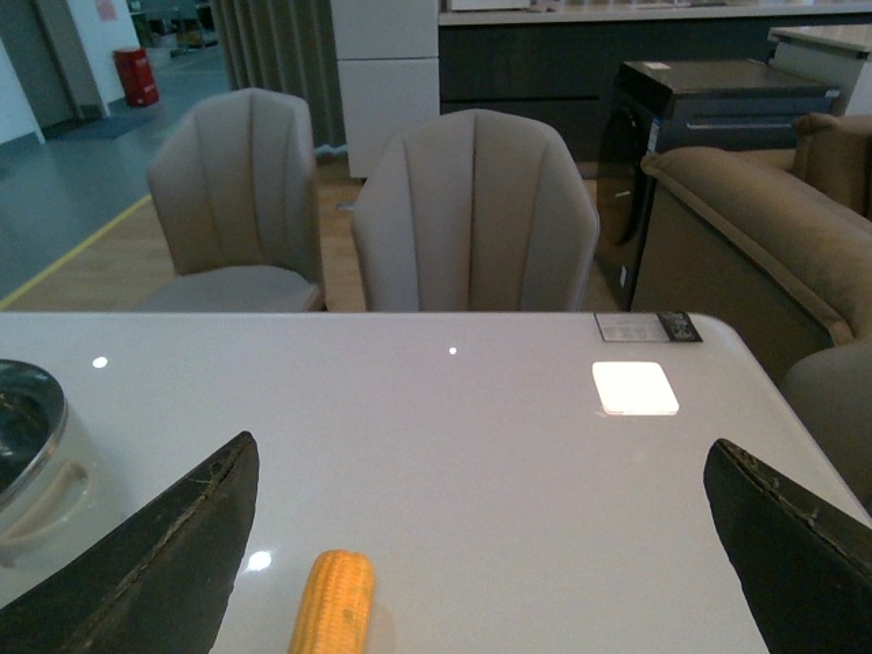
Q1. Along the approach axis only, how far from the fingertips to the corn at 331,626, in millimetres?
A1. About 139 millimetres

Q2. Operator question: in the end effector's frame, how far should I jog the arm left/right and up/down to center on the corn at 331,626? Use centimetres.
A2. 7.9 centimetres to the left; 28.2 centimetres down

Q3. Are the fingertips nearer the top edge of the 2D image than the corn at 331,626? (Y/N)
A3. Y

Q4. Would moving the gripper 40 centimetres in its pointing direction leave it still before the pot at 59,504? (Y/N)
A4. N

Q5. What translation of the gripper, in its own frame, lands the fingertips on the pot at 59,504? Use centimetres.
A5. 27.6 centimetres to the left; 22.6 centimetres down; 19.2 centimetres forward

